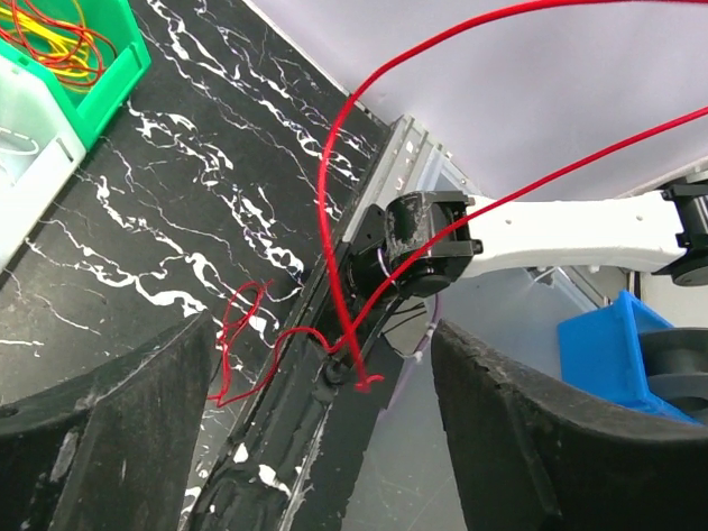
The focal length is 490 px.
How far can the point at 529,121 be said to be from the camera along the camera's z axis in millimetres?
652

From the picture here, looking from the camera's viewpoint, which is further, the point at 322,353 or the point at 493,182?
the point at 493,182

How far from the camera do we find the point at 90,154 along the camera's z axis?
1.319 feet

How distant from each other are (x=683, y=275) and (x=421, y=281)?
0.785ft

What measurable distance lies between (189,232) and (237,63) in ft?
0.754

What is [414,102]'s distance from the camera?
68.1 cm

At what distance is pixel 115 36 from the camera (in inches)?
16.05

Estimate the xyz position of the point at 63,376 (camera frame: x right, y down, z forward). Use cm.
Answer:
(-20.7, 7.9, 33.2)

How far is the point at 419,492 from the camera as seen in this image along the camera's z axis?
489 millimetres

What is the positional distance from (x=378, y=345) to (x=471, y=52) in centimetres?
37.6

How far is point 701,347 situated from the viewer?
2.160ft

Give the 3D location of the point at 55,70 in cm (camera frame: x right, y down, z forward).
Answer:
(-24.8, -16.2, 38.7)

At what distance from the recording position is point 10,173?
351 millimetres

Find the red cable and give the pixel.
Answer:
[324,220]

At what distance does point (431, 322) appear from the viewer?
0.578 m

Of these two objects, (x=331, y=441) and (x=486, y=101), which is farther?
(x=486, y=101)

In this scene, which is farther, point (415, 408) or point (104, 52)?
point (415, 408)

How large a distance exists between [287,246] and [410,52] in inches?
11.33
